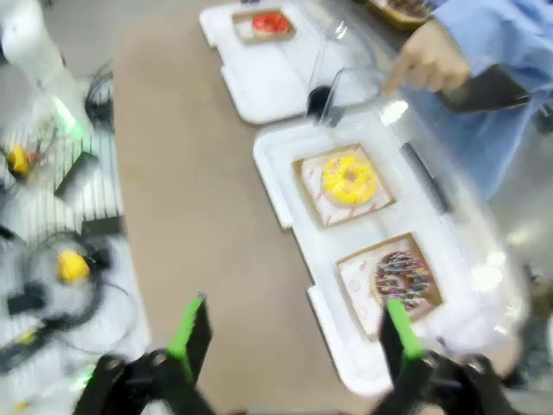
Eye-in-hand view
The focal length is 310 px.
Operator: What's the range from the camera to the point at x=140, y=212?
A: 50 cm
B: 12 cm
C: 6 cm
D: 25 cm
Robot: A
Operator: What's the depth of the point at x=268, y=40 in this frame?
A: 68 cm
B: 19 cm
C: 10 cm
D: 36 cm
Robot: A
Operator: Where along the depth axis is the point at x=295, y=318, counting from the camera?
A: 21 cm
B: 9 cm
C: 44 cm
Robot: C
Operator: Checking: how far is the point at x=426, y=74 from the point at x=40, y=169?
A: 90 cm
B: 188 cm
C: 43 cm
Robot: A
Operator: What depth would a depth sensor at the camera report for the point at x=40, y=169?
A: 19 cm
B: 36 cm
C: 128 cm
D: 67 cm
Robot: D
